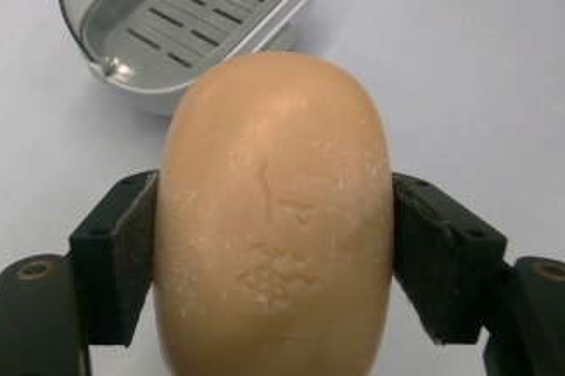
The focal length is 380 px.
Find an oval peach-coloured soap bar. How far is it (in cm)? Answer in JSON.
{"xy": [273, 275], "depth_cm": 7.8}
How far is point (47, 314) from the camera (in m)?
0.061
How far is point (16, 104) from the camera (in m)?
0.208
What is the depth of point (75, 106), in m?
0.209
